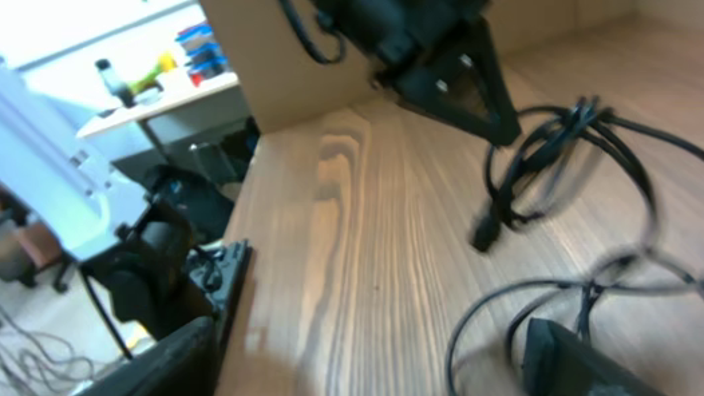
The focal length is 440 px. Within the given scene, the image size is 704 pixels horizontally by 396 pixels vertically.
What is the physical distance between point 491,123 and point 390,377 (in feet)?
0.75

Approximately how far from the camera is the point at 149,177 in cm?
225.5

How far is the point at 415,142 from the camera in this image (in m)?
0.67

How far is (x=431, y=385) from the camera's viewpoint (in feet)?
1.14

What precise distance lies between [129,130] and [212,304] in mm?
2375

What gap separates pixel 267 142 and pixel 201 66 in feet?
4.18

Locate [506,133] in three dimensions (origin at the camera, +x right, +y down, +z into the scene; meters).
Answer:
(0.098, -0.041, 0.267)

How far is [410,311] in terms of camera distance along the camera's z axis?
0.42m

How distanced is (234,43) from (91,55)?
1980mm

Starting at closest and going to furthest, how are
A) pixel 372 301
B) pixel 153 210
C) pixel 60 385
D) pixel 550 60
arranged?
pixel 153 210 → pixel 372 301 → pixel 550 60 → pixel 60 385

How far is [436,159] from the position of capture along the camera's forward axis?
61.3 cm

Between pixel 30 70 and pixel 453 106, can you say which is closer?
pixel 453 106

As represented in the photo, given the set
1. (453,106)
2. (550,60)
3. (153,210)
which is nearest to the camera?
(453,106)

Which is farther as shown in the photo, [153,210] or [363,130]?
[363,130]

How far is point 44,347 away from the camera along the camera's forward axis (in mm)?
2017

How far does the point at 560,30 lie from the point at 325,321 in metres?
0.73

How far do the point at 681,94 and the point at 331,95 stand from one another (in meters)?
0.60

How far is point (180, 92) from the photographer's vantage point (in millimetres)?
1994

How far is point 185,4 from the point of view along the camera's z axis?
224.9 cm

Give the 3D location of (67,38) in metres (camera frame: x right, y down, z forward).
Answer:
(-1.503, -0.849, 2.341)

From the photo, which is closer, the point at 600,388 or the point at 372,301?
the point at 600,388

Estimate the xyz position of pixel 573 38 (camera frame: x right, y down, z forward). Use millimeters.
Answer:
(421, -303, 784)

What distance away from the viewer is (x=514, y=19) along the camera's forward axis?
0.81m
